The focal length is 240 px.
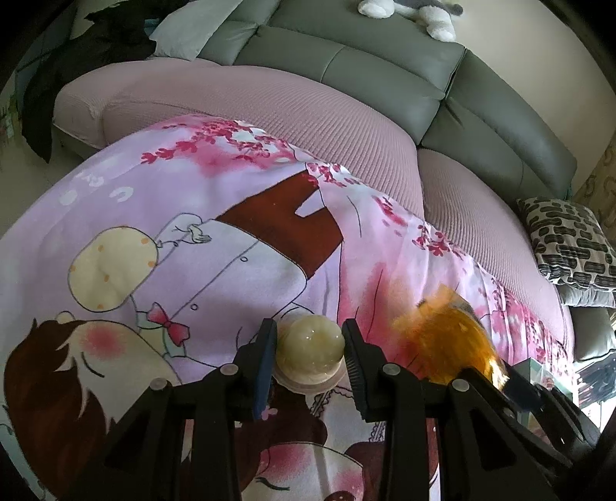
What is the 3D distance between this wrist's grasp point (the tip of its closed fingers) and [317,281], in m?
0.04

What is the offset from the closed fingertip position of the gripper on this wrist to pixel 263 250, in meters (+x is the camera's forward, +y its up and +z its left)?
(0.024, 0.045, 0.029)

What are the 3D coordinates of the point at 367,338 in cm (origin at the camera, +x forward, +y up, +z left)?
(15.1, -4.9, -4.0)

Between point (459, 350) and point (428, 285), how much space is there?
0.302 feet

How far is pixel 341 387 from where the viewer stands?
13.0cm

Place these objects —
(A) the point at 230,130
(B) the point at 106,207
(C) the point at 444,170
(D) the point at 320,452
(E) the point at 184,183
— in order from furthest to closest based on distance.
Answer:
(C) the point at 444,170
(A) the point at 230,130
(E) the point at 184,183
(B) the point at 106,207
(D) the point at 320,452

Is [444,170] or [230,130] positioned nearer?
[230,130]

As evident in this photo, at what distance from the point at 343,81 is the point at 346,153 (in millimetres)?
521

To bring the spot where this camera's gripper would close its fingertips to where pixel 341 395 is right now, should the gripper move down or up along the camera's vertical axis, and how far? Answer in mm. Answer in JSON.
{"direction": "down", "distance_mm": 44}

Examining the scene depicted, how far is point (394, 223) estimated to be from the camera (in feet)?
0.79

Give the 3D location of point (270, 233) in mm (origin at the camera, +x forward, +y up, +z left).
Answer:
(166, 23, 26)

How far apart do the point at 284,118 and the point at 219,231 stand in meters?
0.29

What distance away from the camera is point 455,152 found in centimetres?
64.0

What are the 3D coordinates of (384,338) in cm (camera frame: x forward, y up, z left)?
(15.7, -5.2, -5.5)

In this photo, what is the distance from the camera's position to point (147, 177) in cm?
15.8

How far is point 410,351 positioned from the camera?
0.15 m

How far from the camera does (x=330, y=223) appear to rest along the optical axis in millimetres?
194

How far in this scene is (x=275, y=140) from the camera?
26.4cm

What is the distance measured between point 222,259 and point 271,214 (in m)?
0.06

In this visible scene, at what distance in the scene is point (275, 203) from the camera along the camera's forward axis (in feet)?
0.61

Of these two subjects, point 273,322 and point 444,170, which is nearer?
point 273,322

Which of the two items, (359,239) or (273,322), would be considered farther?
(359,239)

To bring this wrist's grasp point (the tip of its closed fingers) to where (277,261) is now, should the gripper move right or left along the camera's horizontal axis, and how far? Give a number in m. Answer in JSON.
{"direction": "left", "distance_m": 0.019}

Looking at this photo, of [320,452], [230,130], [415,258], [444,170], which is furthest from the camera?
[444,170]

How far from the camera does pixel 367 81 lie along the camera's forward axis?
596 mm

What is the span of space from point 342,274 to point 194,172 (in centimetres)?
15.1

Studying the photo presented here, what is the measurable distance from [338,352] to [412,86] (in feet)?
2.94
